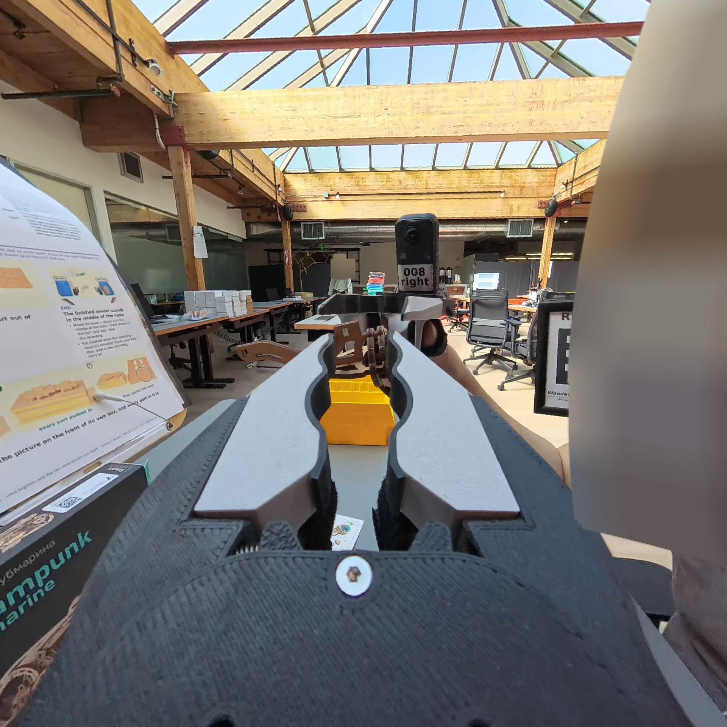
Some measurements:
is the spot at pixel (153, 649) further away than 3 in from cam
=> No.
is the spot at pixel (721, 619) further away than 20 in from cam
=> No.
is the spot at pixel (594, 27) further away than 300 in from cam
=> No.
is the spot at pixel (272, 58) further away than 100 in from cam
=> Yes.
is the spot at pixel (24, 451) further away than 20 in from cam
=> No.
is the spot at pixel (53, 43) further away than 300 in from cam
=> No.
